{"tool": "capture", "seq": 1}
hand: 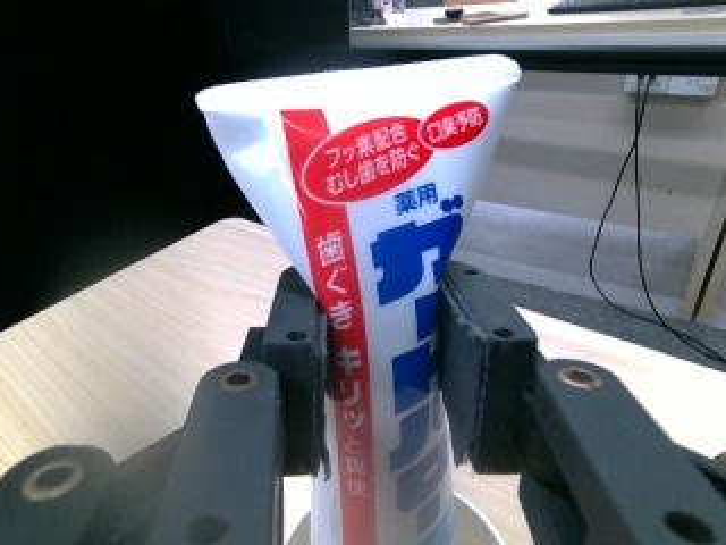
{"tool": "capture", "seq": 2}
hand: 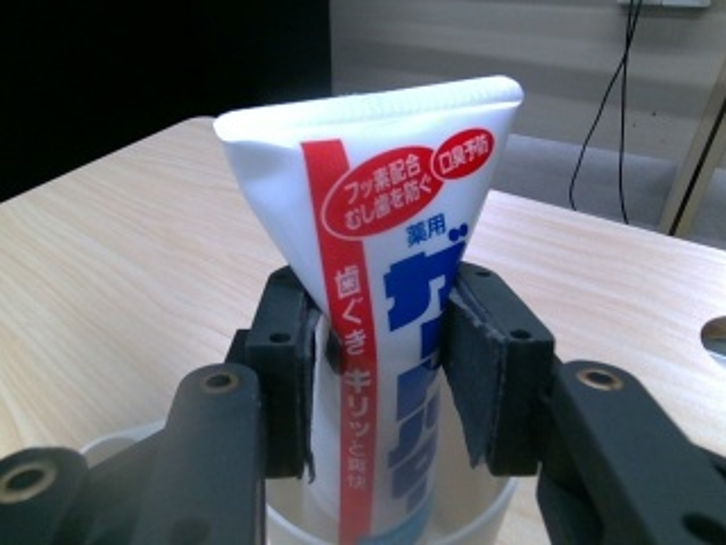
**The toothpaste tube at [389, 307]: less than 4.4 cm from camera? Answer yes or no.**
no

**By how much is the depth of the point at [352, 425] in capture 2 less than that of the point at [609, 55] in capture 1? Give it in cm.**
74.7 cm

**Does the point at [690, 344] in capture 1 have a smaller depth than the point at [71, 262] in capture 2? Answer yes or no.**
no

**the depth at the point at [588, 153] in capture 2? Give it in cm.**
136.7 cm

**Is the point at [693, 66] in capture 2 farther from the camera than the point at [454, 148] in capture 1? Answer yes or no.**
yes

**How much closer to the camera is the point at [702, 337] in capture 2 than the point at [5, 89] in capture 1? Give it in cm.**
37.5 cm

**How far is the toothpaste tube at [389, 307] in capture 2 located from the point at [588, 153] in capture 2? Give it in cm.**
145.3 cm

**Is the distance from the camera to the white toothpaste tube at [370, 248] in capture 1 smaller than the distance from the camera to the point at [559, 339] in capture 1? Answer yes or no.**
yes

